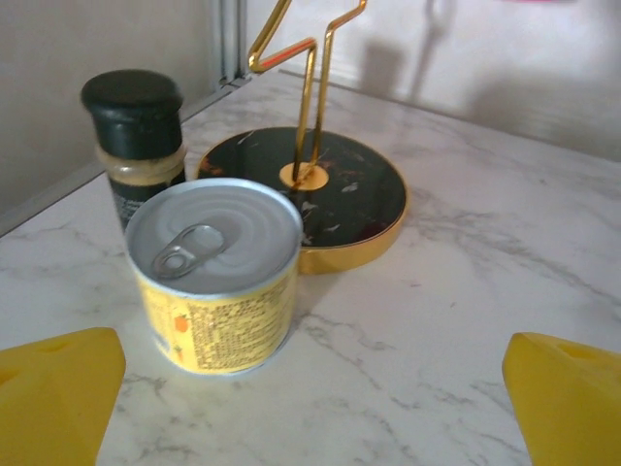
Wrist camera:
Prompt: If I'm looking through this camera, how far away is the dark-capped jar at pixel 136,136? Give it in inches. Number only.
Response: 6.3

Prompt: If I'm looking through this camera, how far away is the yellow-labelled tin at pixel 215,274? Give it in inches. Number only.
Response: 5.9

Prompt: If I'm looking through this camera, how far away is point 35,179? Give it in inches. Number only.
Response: 11.4

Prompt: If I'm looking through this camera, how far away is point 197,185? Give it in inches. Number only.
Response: 7.4

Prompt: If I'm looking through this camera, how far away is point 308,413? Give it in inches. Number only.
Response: 6.7

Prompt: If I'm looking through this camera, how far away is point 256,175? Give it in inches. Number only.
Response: 10.6

